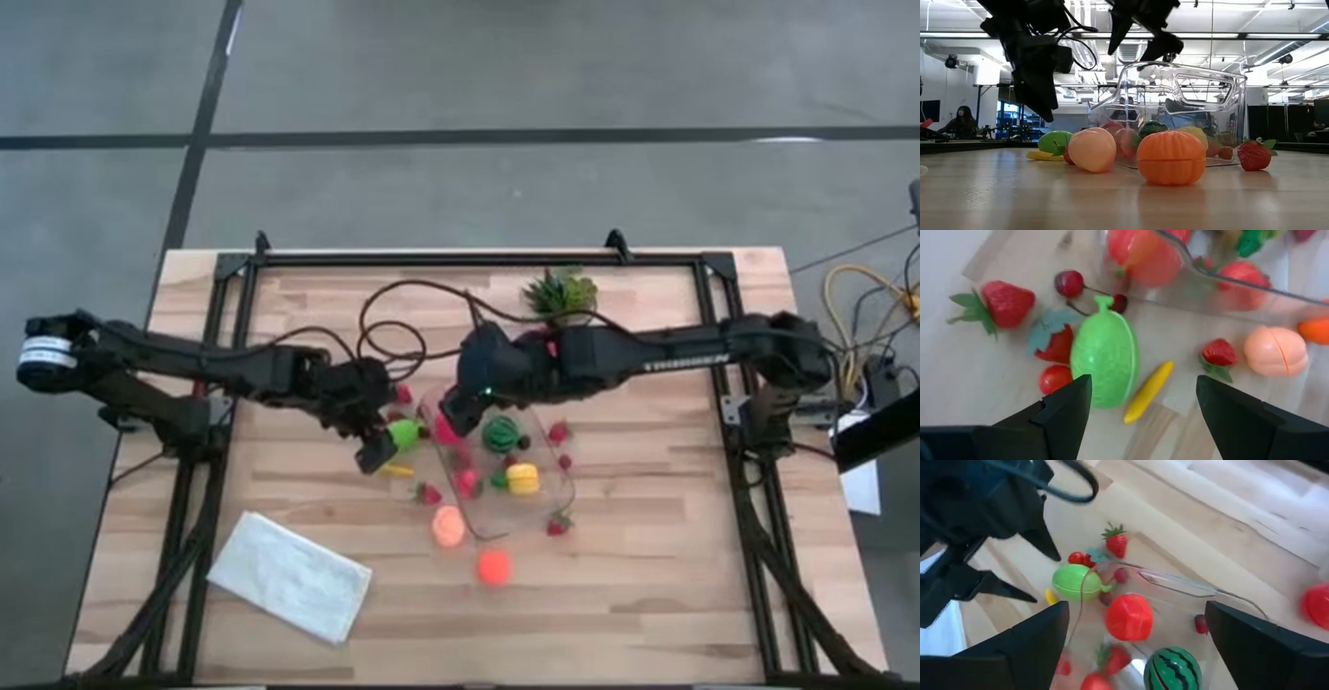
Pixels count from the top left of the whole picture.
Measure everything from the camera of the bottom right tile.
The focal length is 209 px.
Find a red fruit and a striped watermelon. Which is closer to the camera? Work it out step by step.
Red fruit: at (1128, 616), depth ≈ 23.5 cm
Striped watermelon: at (1171, 666), depth ≈ 21.0 cm
Comparison: 21.0 < 23.5
Closer: striped watermelon
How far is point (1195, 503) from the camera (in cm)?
31.8
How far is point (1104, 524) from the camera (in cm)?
33.8
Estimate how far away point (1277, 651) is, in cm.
6.5
